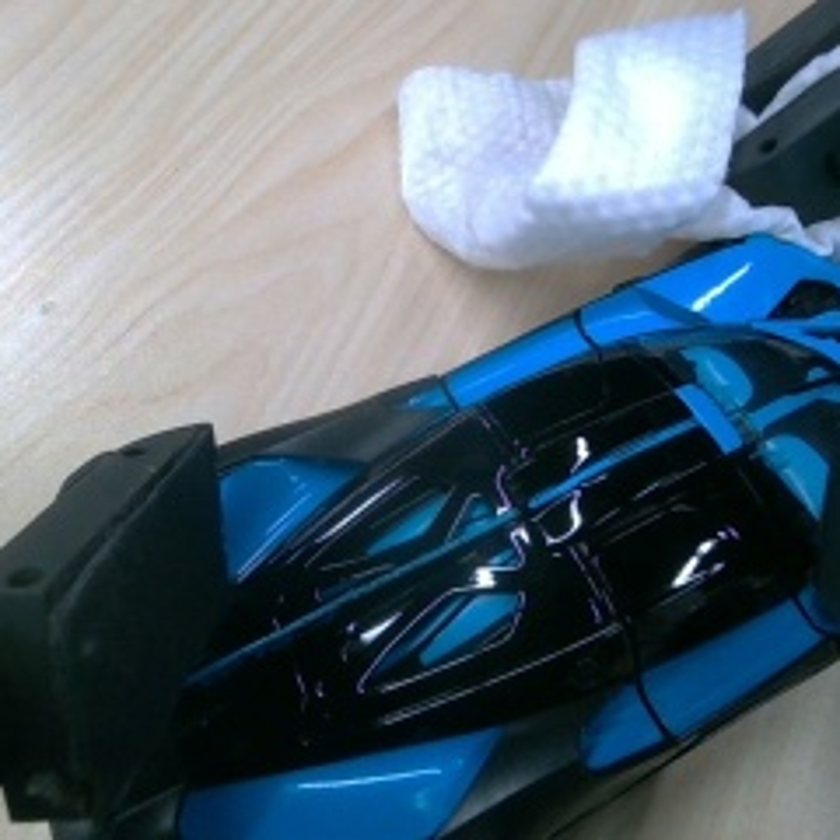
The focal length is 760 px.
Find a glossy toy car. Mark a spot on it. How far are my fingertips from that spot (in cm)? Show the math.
Where the fingertips would meet: pixel (513, 470), depth ≈ 11.4 cm
Glossy toy car: pixel (516, 533), depth ≈ 9.4 cm
Forward = object depth - fingertip depth = 9.4 - 11.4 = -2.0 cm
Right of the fingertips ≈ -0.1 cm
Down from the fingertips ≈ 0.7 cm
Straight-line distance = sqrt(forward^2 + right^2 + down^2) = sqrt((-2.0)^2 + (-0.1)^2 + 0.7^2) = 2.1 cm
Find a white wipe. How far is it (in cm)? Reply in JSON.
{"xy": [565, 169], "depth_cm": 12.6}
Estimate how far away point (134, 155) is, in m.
0.182
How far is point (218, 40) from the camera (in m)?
0.206
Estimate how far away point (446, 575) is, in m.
0.093
